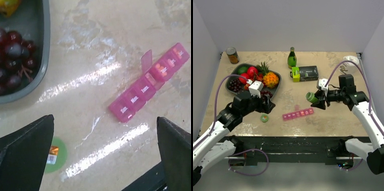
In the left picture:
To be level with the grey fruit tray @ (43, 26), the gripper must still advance sixteen centimetres.
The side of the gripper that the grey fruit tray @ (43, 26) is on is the left.
